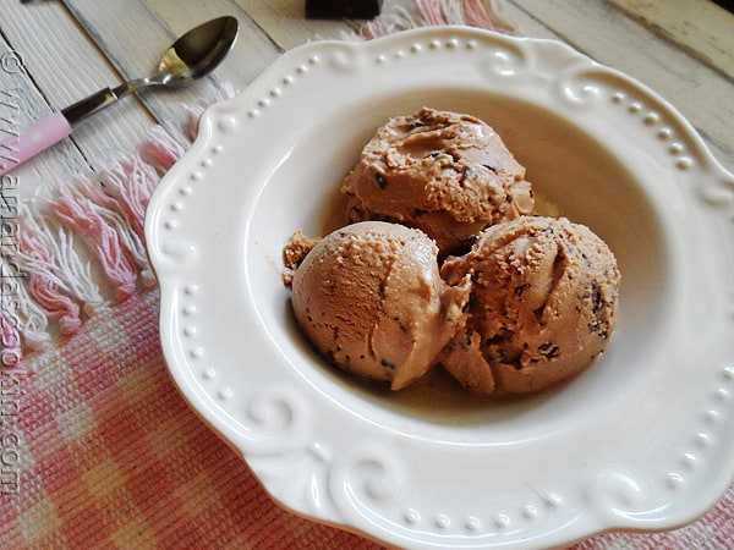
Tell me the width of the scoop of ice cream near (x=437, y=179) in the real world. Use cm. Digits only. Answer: 6.0
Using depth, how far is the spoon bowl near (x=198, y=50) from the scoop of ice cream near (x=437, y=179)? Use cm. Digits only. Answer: 13.6
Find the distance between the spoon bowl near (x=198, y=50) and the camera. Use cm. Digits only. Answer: 43.9
